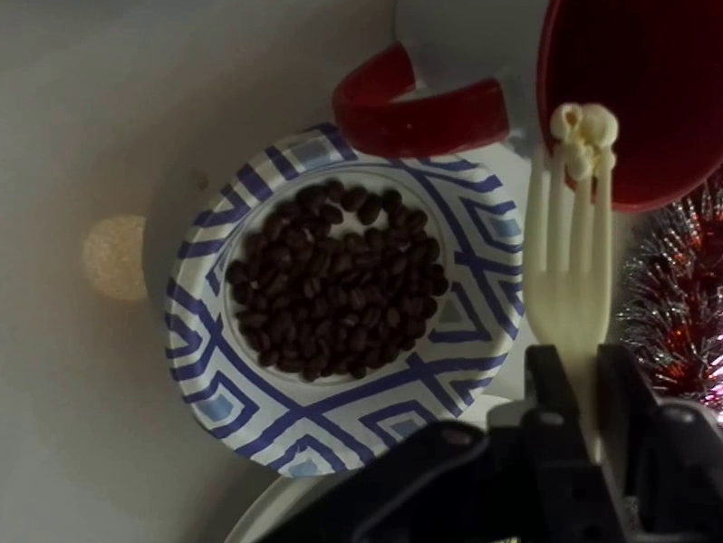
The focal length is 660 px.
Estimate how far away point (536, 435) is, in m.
0.12
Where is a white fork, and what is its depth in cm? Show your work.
Pixel: (568, 294)
Endpoints: (524, 278), (613, 281)
Apparent size = sqrt((613 - 524)**2 + (281 - 278)**2) = 89 px
Actual size ~ 2.4 cm
Depth = focal length * actual size / apparent size = 660 * 2.4 / 89 = 17.8 cm
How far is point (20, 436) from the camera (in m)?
0.25
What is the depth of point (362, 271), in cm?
28.1
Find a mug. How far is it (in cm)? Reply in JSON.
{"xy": [465, 24], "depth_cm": 20.0}
